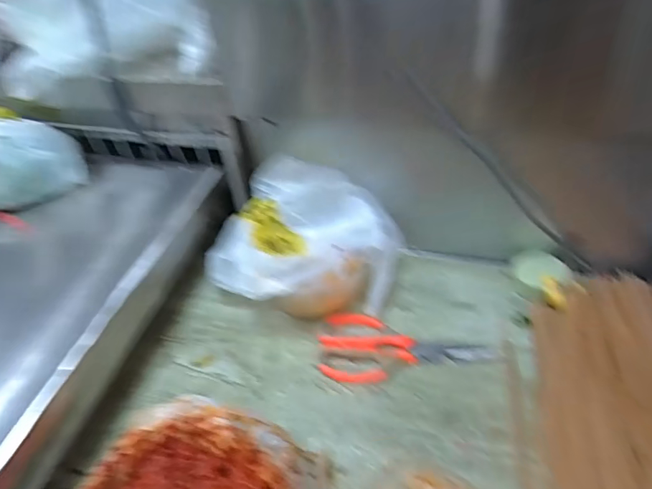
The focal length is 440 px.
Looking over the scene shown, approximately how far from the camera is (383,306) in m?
0.53

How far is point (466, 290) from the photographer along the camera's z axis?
0.57 meters

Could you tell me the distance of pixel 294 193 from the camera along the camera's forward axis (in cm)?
58.1

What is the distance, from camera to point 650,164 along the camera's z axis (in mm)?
504

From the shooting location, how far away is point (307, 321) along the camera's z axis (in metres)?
0.54

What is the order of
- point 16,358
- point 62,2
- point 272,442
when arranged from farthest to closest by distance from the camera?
point 62,2
point 16,358
point 272,442

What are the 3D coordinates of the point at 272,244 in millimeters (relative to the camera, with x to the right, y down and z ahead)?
(-70, 0, 556)

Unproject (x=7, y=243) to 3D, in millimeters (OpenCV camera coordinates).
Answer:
(-430, -1, 572)

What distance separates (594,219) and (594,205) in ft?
0.06

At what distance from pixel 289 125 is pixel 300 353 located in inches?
11.44

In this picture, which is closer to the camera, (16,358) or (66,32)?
(16,358)

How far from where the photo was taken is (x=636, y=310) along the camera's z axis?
0.52 meters

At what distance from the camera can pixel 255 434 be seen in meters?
0.38

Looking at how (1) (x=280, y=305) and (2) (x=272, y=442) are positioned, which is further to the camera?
(1) (x=280, y=305)

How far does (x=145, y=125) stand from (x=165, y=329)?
276 millimetres

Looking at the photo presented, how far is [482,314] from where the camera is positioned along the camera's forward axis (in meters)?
0.55

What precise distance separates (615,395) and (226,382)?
1.341 feet

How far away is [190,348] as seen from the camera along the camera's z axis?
1.737 feet

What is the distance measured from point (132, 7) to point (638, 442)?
0.70 meters

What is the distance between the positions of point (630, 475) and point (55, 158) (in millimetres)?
728

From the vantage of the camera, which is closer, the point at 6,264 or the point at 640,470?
the point at 640,470

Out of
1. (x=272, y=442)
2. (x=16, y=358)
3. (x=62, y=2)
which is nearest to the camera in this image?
(x=272, y=442)

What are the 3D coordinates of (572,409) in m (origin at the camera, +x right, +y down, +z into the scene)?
(0.251, 0.170, 0.459)
